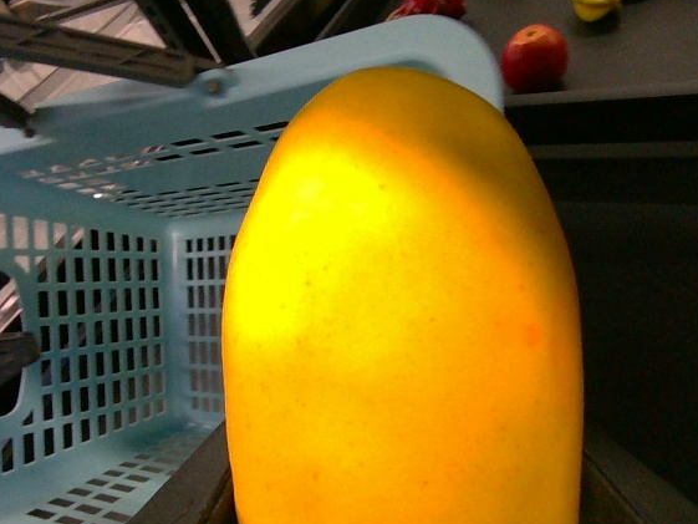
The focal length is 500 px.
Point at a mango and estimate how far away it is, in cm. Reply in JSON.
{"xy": [402, 329], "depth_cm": 6.0}
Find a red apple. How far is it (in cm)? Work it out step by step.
Pixel: (535, 59)
Edges: (502, 57), (567, 57)
Apparent span = 567 - 502 = 65 px
Real span ~ 9.2 cm
Distance = focal length * real span / apparent span = 500 * 9.2 / 65 = 70.8 cm
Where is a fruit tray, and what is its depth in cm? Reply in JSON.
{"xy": [106, 217], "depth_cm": 43.1}
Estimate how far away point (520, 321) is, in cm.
6.2
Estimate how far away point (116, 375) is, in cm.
44.9
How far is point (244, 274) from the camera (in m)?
0.068
